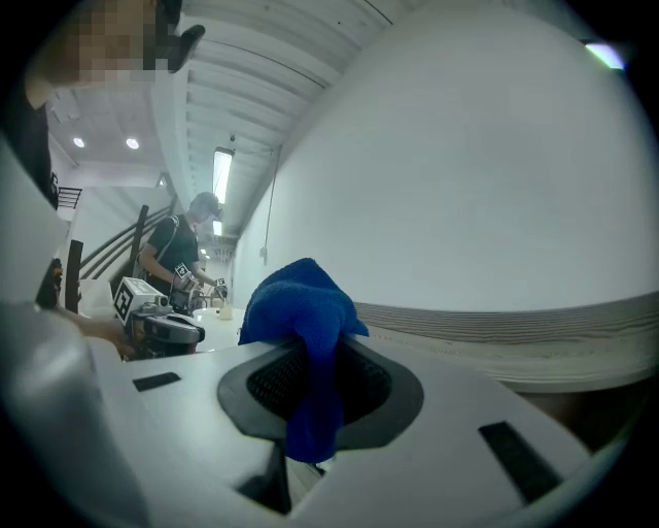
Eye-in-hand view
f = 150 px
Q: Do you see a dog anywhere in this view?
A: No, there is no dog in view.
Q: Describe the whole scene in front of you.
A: A blue cloth hangs in front of the camera, over a dark grey part set in a pale surface. To the left, someone is partly in view close by, and another person in a dark top and a cap stands further back near a handheld device with black-and-white square markers. The room has white walls, a ridged white ceiling with lights, and a staircase with dark railings.
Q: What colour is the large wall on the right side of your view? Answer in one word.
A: White
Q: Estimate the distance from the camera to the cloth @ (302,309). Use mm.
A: It's 96mm away.
